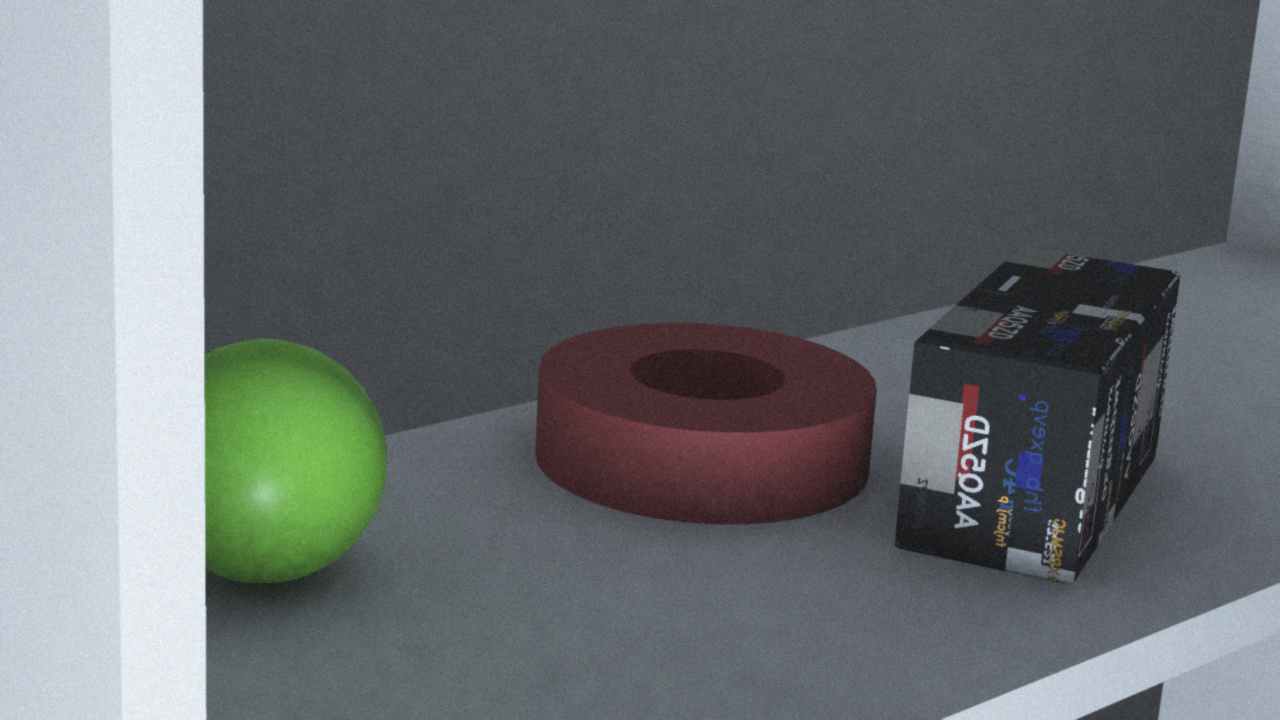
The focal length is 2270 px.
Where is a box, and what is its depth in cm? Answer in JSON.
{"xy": [1035, 412], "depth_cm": 41.4}
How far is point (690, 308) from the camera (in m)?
3.21
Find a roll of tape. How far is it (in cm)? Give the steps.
Position in the image: (704, 441)
Opposite edges: (537, 412), (872, 434)
Span in the image = sqrt((872 - 537)^2 + (434 - 412)^2) = 336 px
Real span ≈ 6.7 cm
Depth = focal length * real span / span in the image = 2270 * 6.7 / 336 = 45.3 cm
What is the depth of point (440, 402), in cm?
346.2
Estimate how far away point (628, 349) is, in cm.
47.9
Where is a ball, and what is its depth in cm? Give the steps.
Position in the image: (286, 461)
Opposite edges: (295, 344), (295, 578)
Span in the image = 578 - 344 = 234 px
Real span ≈ 4.0 cm
Depth = focal length * real span / span in the image = 2270 * 4.0 / 234 = 38.8 cm
